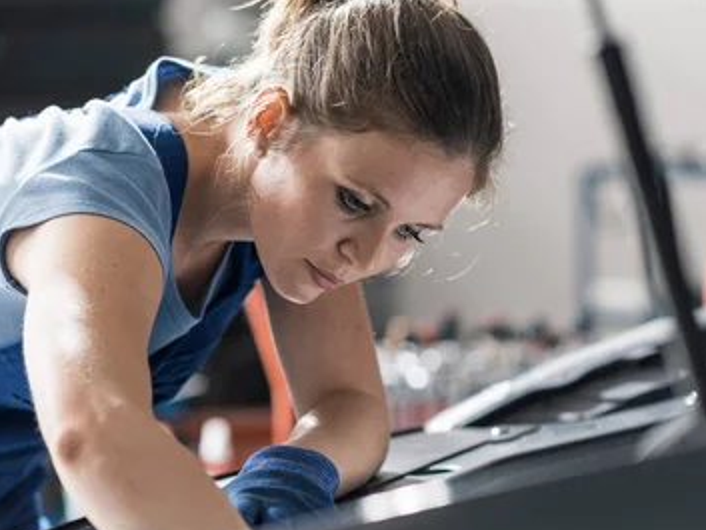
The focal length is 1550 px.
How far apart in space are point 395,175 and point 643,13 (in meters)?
4.64

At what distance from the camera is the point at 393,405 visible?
3644 millimetres

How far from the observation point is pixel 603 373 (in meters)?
1.73

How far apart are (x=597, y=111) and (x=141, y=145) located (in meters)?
4.80

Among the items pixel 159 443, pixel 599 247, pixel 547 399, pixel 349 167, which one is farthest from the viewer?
pixel 599 247

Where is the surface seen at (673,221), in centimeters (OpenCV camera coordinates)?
(19, -3, 94)

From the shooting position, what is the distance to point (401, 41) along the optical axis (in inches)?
49.6

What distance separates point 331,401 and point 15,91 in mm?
3578

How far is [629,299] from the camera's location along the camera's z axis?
5435 mm

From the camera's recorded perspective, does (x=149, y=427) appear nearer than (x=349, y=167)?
Yes

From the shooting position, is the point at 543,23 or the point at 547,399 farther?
the point at 543,23

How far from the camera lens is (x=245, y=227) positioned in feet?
4.36

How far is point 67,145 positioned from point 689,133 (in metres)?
4.65

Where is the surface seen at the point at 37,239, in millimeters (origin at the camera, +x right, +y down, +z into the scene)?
(-229, -19, 1117)

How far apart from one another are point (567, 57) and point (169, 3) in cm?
166

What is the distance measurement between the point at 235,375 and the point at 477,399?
9.54 feet

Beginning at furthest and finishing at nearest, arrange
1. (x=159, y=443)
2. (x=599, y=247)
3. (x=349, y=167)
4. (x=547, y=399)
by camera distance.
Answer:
1. (x=599, y=247)
2. (x=547, y=399)
3. (x=349, y=167)
4. (x=159, y=443)

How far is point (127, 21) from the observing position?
16.0 ft

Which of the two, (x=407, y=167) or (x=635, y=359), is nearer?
(x=407, y=167)

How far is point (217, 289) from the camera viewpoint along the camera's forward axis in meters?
1.42

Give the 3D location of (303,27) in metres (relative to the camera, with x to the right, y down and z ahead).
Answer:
(-0.04, -0.20, 1.31)

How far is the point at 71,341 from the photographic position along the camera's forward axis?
1019mm

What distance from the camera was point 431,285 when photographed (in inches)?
250
